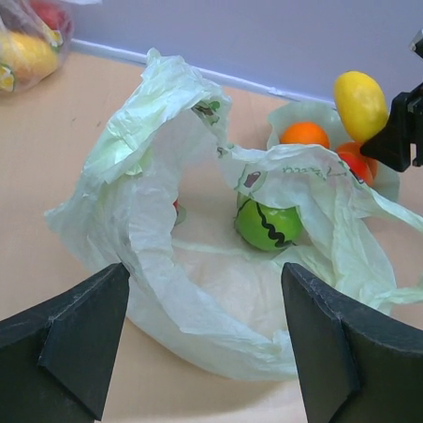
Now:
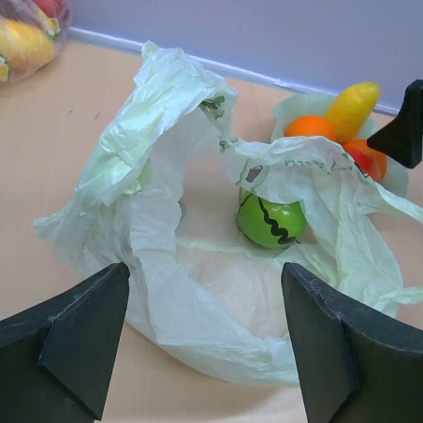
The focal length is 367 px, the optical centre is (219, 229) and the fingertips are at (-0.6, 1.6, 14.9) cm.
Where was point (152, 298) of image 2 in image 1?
[155, 295]
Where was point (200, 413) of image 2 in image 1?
[202, 409]
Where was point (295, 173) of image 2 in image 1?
[292, 179]
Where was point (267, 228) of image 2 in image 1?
[264, 232]
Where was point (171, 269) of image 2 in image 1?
[171, 270]
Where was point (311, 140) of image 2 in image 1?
[308, 148]
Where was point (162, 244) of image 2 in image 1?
[161, 244]
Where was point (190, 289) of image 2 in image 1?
[191, 288]
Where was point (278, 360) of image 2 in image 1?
[284, 353]
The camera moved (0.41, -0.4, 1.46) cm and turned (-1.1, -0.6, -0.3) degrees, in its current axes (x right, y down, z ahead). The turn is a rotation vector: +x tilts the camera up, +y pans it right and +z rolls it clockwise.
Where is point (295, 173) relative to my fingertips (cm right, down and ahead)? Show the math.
In image 1: (292, 179)
Lens distortion: small
Without the rotation = (292, 179) rotated by (1.1, 0.6, 0.3) degrees = (296, 172)
Shift in x = 296 - 295 = 1 px, too small to triangulate
Depth by eye ≈ 38.7 cm
Right of the camera = (x - centre x) · depth / focal length = (295 - 219) · 38.7 / 367 = 8.0 cm
Down from the camera = (y - centre y) · depth / focal length = (173 - 229) · 38.7 / 367 = -5.9 cm
Offset = (right, down, depth) - fingertips = (8.0, -5.9, 38.7) - (-0.6, 1.6, 14.9) = (8.6, -7.5, 23.8) cm
Would the fingertips close on that exact spot? no
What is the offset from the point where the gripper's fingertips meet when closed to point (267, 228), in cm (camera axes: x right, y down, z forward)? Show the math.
In image 1: (264, 232)
Lens distortion: small
Without the rotation = (264, 232) rotated by (1.1, 0.6, 0.3) degrees = (268, 225)
Shift in y = 225 - 228 = -3 px, too small to triangulate
Depth by eye ≈ 41.2 cm
Right of the camera = (x - centre x) · depth / focal length = (267 - 219) · 41.2 / 367 = 5.4 cm
Down from the camera = (y - centre y) · depth / focal length = (228 - 229) · 41.2 / 367 = -0.1 cm
Offset = (right, down, depth) - fingertips = (5.4, -0.1, 41.2) - (-0.6, 1.6, 14.9) = (6.0, -1.7, 26.3) cm
Would the fingertips close on that exact spot? no
